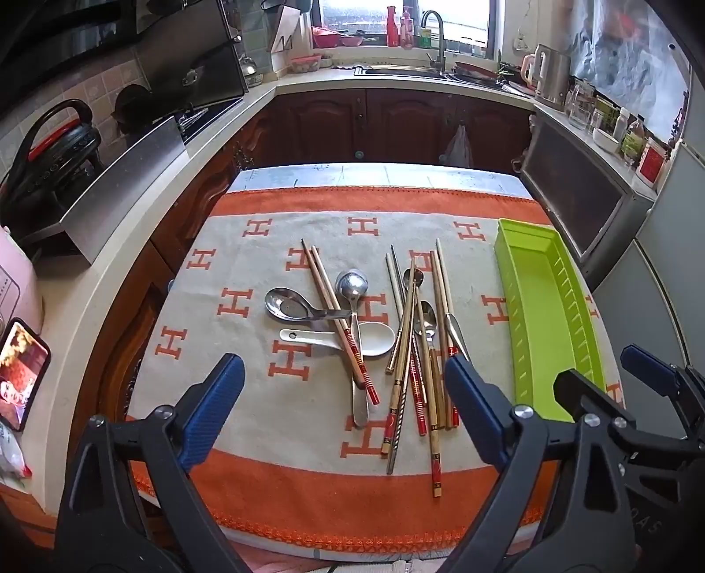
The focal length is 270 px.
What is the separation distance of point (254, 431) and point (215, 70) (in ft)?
3.487

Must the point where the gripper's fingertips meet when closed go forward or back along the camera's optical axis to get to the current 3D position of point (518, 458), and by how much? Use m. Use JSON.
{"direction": "back", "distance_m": 0.081}

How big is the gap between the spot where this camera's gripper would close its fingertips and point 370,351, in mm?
165

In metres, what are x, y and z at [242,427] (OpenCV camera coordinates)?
(-0.108, 0.158, 0.237)

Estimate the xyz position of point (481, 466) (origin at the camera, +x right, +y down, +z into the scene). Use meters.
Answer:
(0.136, 0.190, 0.195)

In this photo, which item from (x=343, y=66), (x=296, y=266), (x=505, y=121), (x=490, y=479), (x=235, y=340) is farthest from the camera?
(x=343, y=66)

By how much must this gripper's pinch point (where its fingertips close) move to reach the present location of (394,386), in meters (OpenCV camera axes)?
(0.050, 0.077, 0.126)

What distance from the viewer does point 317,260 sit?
1.216ft

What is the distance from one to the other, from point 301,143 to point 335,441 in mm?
1099

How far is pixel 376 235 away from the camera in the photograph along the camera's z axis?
40.4 centimetres

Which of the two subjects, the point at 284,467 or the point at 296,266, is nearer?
the point at 284,467

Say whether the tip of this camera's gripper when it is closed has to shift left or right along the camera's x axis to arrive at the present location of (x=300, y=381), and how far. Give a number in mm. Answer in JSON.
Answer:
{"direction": "left", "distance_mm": 48}

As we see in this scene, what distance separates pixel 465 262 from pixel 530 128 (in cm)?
101.8

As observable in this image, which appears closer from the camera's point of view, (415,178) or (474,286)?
(474,286)

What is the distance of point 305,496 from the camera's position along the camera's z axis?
0.629 feet

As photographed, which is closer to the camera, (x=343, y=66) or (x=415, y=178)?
(x=415, y=178)

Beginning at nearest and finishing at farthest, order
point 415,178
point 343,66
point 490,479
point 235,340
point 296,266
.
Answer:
1. point 490,479
2. point 235,340
3. point 296,266
4. point 415,178
5. point 343,66

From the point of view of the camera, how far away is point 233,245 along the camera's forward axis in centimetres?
40.9

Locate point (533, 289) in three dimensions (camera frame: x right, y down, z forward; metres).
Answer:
(0.273, 0.019, 0.323)

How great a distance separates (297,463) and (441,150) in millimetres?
1173

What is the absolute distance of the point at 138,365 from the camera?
13.14 inches

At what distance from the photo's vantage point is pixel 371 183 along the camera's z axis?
0.503 meters

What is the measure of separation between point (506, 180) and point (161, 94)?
912 millimetres

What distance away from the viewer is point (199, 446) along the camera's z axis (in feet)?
0.218

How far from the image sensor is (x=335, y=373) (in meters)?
0.276

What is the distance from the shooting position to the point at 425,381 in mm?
259

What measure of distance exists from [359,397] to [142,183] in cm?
50.0
